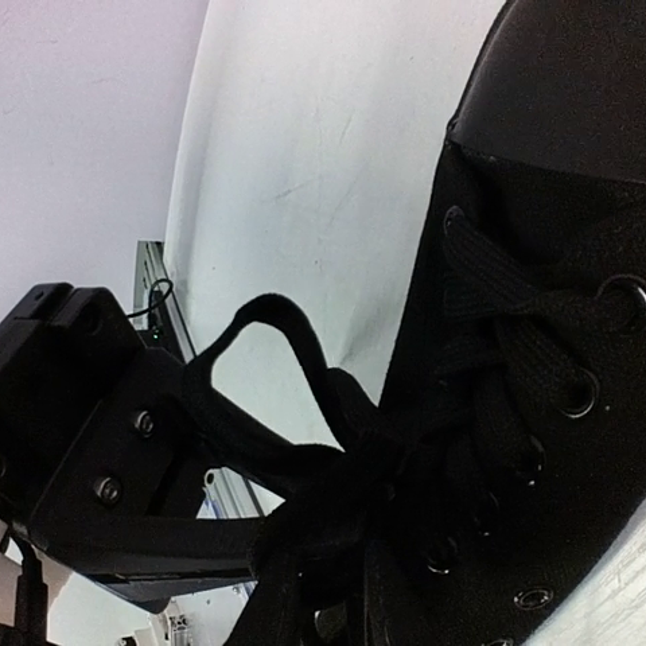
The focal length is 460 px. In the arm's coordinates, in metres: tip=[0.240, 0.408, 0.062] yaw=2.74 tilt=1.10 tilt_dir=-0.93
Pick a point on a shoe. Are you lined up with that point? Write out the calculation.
Shoe: at (590, 302)
Going straight down, the gripper lands at: (396, 539)
Gap right in the picture ≈ 0.045 m
Gap up in the picture ≈ 0.054 m
Picture right, in the arm's axes = (cos(yaw), sin(yaw)) = (cos(2.74), sin(2.74)) = (-0.920, 0.391)
Picture up, in the arm's axes = (-sin(yaw), cos(yaw)) = (-0.391, -0.920)
Move = gap right * picture right + gap up * picture up = 0.045 * (-0.920, 0.391) + 0.054 * (-0.391, -0.920) = (-0.063, -0.032) m
New position = tip + move = (0.240, 0.408) + (-0.063, -0.032) = (0.177, 0.376) m
Length of the move = sqrt((-0.063)^2 + (-0.032)^2) = 0.071 m
Lined up (within 0.02 m)? 0.071 >= 0.02, so no
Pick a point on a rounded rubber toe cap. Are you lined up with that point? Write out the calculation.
Rounded rubber toe cap: at (595, 88)
Going straight down, the gripper lands at: (396, 539)
Gap right in the picture ≈ 0.049 m
Gap up in the picture ≈ 0.090 m
Picture right, in the arm's axes = (cos(yaw), sin(yaw)) = (cos(2.74), sin(2.74)) = (-0.920, 0.391)
Picture up, in the arm's axes = (-sin(yaw), cos(yaw)) = (-0.391, -0.920)
Move = gap right * picture right + gap up * picture up = 0.049 * (-0.920, 0.391) + 0.090 * (-0.391, -0.920) = (-0.080, -0.064) m
New position = tip + move = (0.240, 0.408) + (-0.080, -0.064) = (0.160, 0.344) m
Length of the move = sqrt((-0.080)^2 + (-0.064)^2) = 0.102 m
Lined up (within 0.02 m)? 0.102 >= 0.02, so no
